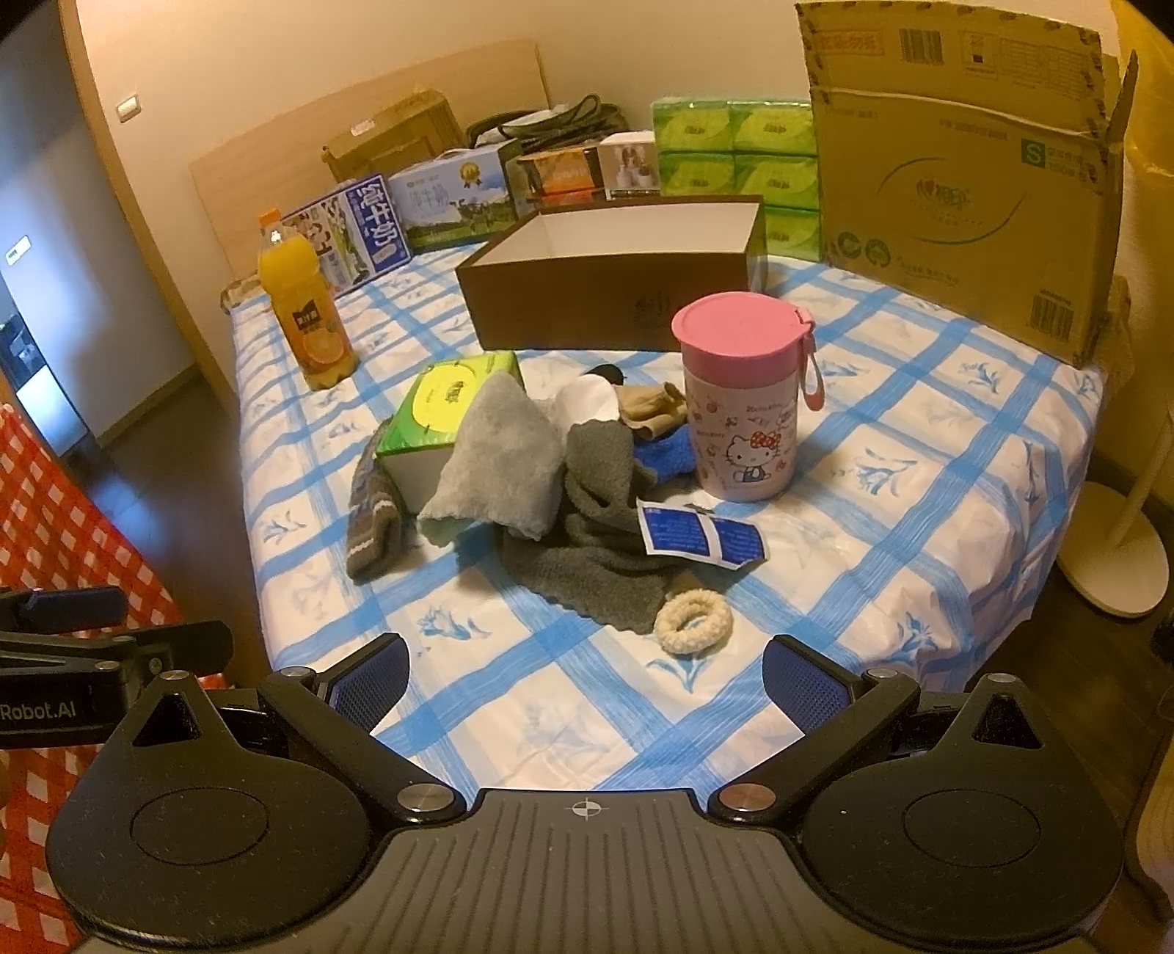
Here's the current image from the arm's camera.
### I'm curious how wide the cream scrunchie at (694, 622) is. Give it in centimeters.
Best guess: 5.1 centimeters.

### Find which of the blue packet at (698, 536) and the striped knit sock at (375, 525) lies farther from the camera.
The striped knit sock, I'd say.

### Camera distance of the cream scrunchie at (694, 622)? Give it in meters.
0.350 meters.

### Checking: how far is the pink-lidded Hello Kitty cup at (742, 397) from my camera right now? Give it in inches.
The camera is 13.7 inches from the pink-lidded Hello Kitty cup at (742, 397).

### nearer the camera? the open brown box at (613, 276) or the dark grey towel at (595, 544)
The dark grey towel, by the look of it.

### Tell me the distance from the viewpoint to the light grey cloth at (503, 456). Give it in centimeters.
Approximately 37.4 centimeters.

